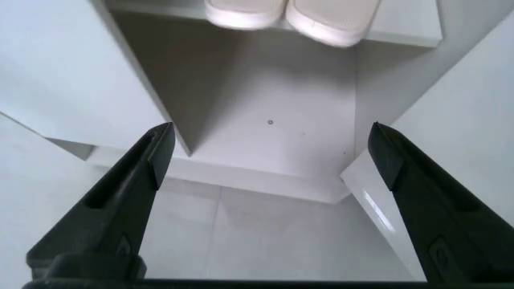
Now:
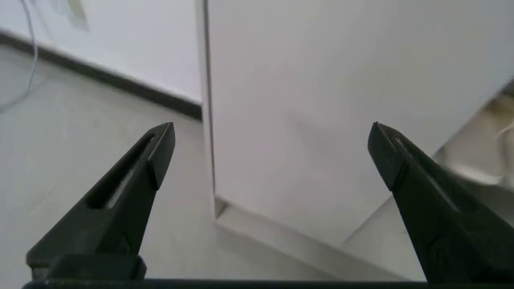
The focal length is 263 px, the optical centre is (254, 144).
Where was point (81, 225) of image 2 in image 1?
on the gripper
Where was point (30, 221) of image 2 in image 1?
out of view
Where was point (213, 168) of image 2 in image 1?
out of view
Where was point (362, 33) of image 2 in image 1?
out of view
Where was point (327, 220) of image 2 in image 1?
hidden
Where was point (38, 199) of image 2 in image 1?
out of view
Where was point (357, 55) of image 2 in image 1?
out of view
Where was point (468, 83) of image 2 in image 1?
out of view
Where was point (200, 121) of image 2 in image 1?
hidden
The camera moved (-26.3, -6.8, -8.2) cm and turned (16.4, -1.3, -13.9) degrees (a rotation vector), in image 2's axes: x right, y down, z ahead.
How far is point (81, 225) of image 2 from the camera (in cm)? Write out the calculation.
In image 1: it moves with the camera, so can't triangulate
Estimated depth ~ 7.2 cm
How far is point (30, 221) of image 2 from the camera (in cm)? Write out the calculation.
In image 1: out of view, so can't triangulate
Estimated depth ~ 59.4 cm
